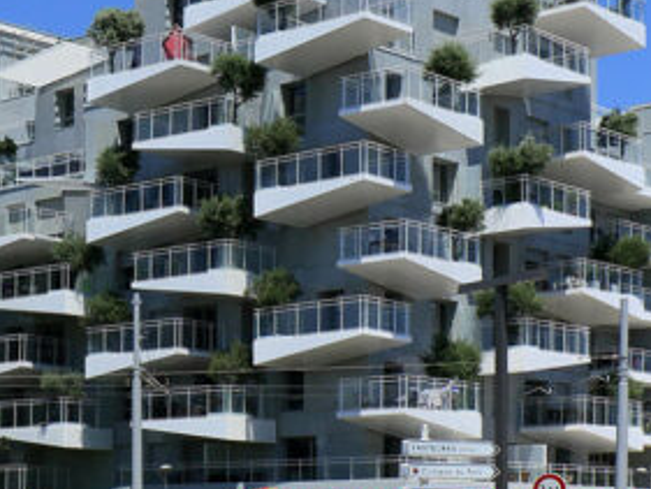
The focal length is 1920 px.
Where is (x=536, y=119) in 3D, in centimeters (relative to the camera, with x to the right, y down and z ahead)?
(768, -461, 7203)

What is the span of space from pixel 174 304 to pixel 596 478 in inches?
638

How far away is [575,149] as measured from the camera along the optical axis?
2869 inches

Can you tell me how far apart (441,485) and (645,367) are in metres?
34.2

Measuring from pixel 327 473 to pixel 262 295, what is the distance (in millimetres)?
6316

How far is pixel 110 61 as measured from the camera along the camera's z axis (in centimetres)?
7045

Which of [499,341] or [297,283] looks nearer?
[499,341]

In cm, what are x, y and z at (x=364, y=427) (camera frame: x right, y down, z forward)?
(127, 607, 6451)

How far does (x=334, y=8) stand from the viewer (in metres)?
64.4

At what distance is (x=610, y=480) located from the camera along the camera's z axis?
71.2 metres

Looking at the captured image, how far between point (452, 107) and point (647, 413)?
17690 mm

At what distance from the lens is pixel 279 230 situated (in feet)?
225

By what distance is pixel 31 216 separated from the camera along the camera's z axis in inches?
2927

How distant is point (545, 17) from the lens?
70914 millimetres

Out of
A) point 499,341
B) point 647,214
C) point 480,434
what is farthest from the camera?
point 647,214

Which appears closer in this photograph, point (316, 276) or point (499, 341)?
point (499, 341)

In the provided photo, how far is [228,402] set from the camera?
6526 centimetres

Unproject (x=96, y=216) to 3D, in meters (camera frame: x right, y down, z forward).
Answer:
(-8.39, -1.02, 70.06)

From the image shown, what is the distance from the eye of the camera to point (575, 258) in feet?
237

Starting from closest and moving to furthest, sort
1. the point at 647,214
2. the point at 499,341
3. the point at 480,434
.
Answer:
1. the point at 499,341
2. the point at 480,434
3. the point at 647,214

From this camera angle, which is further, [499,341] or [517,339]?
[517,339]

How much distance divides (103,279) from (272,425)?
10.2 m

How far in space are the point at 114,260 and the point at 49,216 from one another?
3.95 metres
